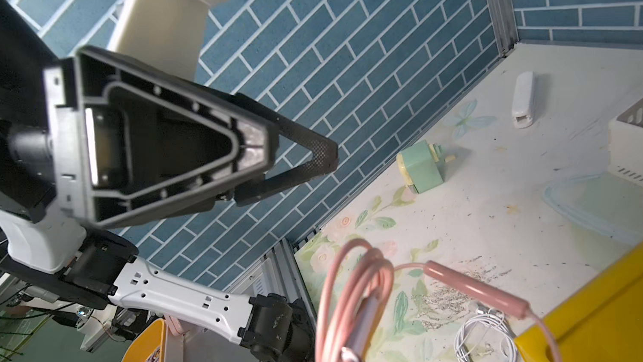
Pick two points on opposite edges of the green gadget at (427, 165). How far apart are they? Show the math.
True size: about 8.6 cm
Endpoints: (417, 143), (437, 185)
Size in pixels = sqrt((437 - 417)^2 + (185 - 143)^2) = 47 px
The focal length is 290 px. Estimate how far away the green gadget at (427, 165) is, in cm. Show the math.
Distance from the camera = focal length * true size / size in pixels = 290 * 8.6 / 47 = 53.1 cm
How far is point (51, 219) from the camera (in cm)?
31.7
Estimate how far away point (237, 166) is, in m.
0.110
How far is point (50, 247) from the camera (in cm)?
32.8
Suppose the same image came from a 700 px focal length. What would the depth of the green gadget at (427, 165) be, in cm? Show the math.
Distance from the camera = focal length * true size / size in pixels = 700 * 8.6 / 47 = 128.1 cm
